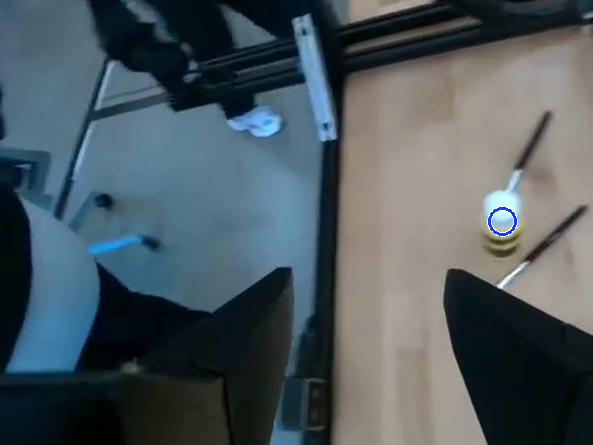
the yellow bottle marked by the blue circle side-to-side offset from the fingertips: right by 12.5 cm
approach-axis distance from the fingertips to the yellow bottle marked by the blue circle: 22.3 cm
